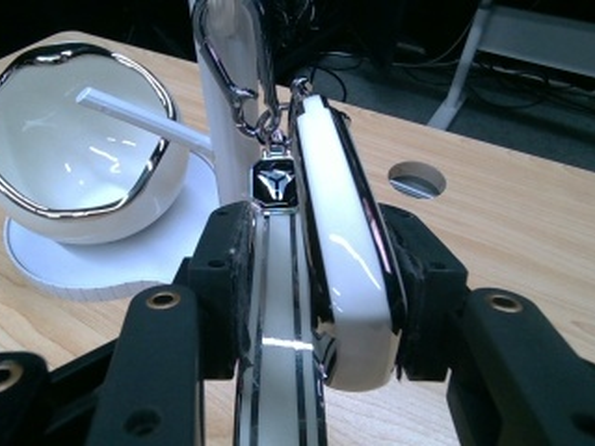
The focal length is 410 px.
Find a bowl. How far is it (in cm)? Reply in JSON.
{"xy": [84, 175], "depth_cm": 31.0}
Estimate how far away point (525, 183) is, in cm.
34.9
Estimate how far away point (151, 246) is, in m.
0.291
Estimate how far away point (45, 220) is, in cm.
23.8
